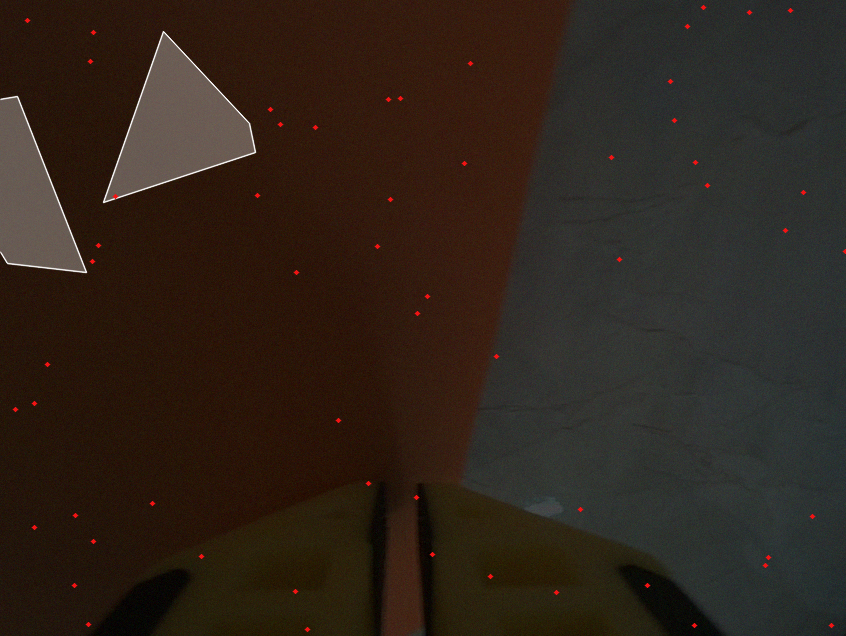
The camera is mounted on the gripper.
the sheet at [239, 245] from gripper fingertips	2.0 inches
